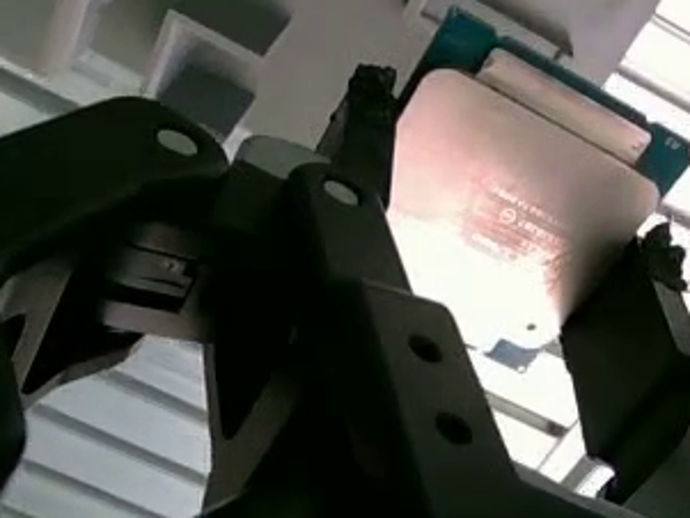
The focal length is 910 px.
<question>distance from camera to pixel (383, 108)? Answer in a sentence.</question>
<answer>The camera's distance to pixel (383, 108) comes out to 0.137 m.</answer>
<question>Estimate how far from the lens pixel (654, 326) is. Answer in a sentence.</question>
<answer>The z-distance from the camera to pixel (654, 326) is 0.130 m.</answer>
<question>Can you tell how far pixel (491, 397) is from the camera? Answer in a sentence.</question>
<answer>The estimated depth of pixel (491, 397) from the camera is 0.408 m.</answer>
<question>How far is pixel (5, 402) from where the picture was taken? Answer in a sentence.</question>
<answer>Pixel (5, 402) sits 0.070 m from the camera.</answer>
